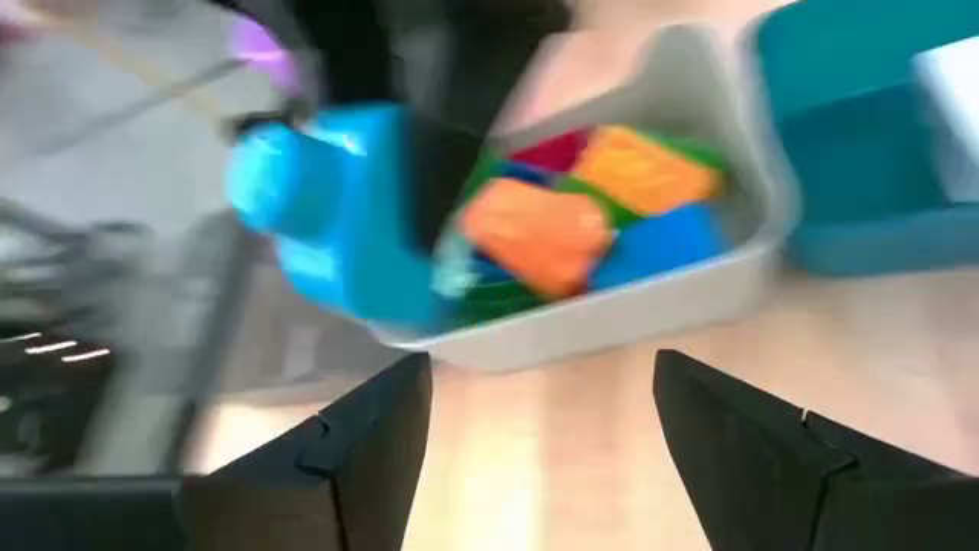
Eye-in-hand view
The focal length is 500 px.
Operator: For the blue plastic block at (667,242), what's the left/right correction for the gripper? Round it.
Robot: 0.07 meters to the right
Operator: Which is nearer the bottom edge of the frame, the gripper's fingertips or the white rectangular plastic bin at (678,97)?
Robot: the gripper's fingertips
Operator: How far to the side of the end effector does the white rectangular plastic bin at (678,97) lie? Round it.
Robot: 0.09 meters to the right
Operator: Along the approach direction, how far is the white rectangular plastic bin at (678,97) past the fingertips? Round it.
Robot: approx. 0.19 meters
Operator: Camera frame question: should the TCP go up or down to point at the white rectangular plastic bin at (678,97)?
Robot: up
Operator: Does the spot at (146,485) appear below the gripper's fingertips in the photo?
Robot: yes
